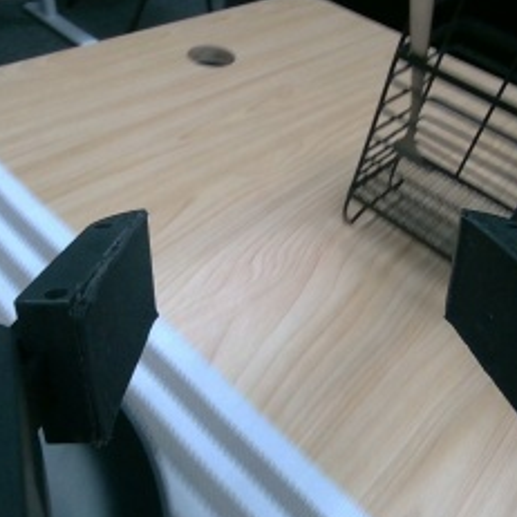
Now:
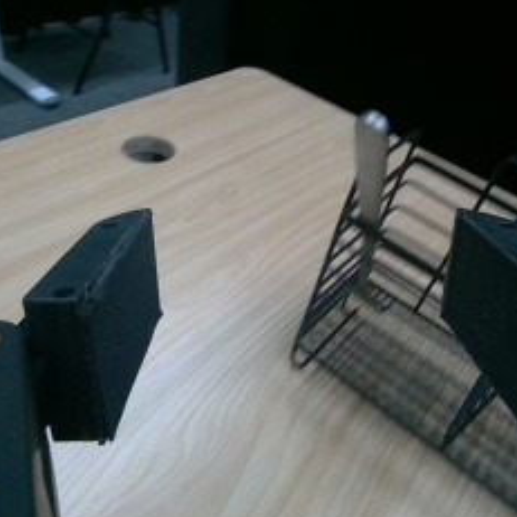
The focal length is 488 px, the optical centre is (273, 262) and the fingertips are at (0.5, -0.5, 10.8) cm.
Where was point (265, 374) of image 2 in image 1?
[320, 226]
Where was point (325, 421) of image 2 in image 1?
[373, 262]
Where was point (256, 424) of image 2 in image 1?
[313, 260]
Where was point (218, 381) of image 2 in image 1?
[280, 228]
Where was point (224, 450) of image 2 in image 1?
[287, 275]
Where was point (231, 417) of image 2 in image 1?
[292, 253]
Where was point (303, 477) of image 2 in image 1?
[354, 297]
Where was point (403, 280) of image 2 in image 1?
[444, 150]
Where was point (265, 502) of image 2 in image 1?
[321, 312]
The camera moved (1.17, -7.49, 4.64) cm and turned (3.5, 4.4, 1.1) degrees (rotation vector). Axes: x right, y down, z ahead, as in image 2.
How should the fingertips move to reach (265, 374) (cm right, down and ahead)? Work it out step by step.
Match in image 1: (320, 226)
Lens distortion: small
With the camera's turn undone = (320, 226) rotated by (-3.5, -4.4, -1.1) degrees = (282, 255)
Parallax in y = 255 - 374 = -119 px
Pixels from centre = 255 - 262 = -7 px
Depth = (focal length * move down - pixels from centre * move ahead) / parallax = (488 * (-7.49) - (-7) * 4.64) / (-119) = (-3655.12 - (-32.48)) / (-119) = -3622.64 / (-119) = 30.4 cm
Right of the camera = (x - centre x) * depth / focal length = (265 - 273) * 30.4 / 488 = -0.5 cm
Down from the camera = (y - centre y) * depth / focal length = (374 - 262) * 30.4 / 488 = 7.0 cm
From the fingertips = (right, down, depth) - fingertips = (-0.5, 7.0, 30.4) - (0.5, -0.5, 10.8) = (-1.0, 7.5, 19.6) cm
Would the fingertips close on that exact spot? no
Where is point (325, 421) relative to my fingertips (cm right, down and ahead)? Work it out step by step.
Match in image 1: (373, 262)
Lens distortion: small
With the camera's turn undone = (373, 262) rotated by (-3.5, -4.4, -1.1) degrees = (335, 290)
Parallax in y = 290 - 421 = -131 px
Pixels from centre = 290 - 262 = 28 px
Depth = (focal length * move down - pixels from centre * move ahead) / parallax = (488 * (-7.49) - 28 * 4.64) / (-131) = (-3655.12 - 129.92) / (-131) = -3785.04 / (-131) = 28.9 cm
Right of the camera = (x - centre x) * depth / focal length = (325 - 273) * 28.9 / 488 = 3.1 cm
Down from the camera = (y - centre y) * depth / focal length = (421 - 262) * 28.9 / 488 = 9.4 cm
From the fingertips = (right, down, depth) - fingertips = (3.1, 9.4, 28.9) - (0.5, -0.5, 10.8) = (2.6, 9.9, 18.1) cm
Would the fingertips close on that exact spot? no
